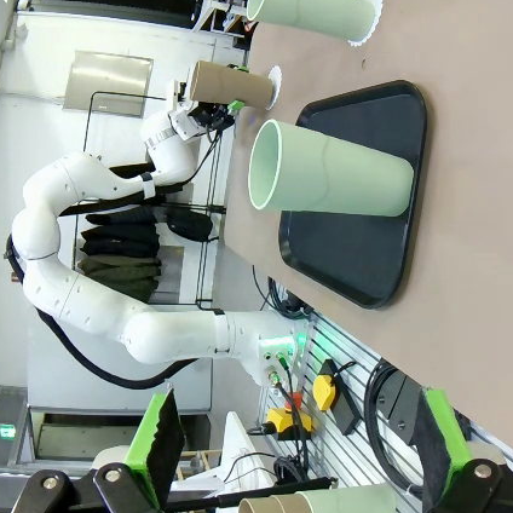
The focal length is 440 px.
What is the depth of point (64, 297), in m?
0.872
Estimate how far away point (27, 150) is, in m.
3.595
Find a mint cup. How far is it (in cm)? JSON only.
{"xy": [304, 168], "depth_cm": 38.3}
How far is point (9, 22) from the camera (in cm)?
321.3
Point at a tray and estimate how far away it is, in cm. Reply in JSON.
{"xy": [355, 253], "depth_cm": 55.2}
